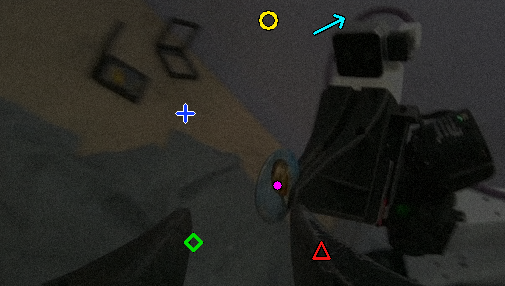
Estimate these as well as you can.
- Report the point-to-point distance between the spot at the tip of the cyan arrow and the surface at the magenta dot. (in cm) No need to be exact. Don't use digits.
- fifty-two centimetres
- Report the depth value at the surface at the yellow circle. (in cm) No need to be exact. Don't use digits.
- seventy centimetres
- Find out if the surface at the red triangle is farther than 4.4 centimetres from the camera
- yep
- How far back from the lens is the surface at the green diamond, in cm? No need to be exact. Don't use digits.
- forty-six centimetres
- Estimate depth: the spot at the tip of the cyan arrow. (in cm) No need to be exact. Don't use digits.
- sixty-four centimetres
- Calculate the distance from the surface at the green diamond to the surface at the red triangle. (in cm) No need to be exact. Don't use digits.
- thirty-nine centimetres
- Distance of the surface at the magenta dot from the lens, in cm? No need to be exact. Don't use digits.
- twenty centimetres
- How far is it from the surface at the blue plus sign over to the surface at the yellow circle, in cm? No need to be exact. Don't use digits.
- twenty-five centimetres
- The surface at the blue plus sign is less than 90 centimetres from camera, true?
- yep
